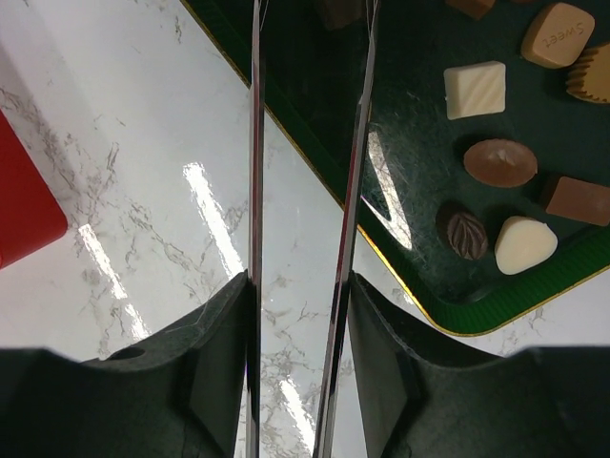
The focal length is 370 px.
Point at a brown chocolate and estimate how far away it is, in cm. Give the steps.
Location: (498, 162)
Opposite edges: (464, 163), (537, 163)
Size in the image = 537 - 464 = 73 px
Real size ≈ 3.6 cm
Distance from the camera = focal length * real size / size in the image = 370 * 3.6 / 73 = 18.2 cm
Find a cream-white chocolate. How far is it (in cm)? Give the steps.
Location: (526, 242)
Opposite edges: (517, 273), (535, 219)
Size in the image = sqrt((535 - 517)^2 + (273 - 219)^2) = 57 px
Real size ≈ 3.3 cm
Distance from the camera = focal length * real size / size in the image = 370 * 3.3 / 57 = 21.4 cm
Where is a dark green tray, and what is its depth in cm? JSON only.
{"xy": [315, 64], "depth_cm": 20.3}
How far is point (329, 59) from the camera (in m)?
0.201
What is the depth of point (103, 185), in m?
0.236
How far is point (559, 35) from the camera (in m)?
0.180
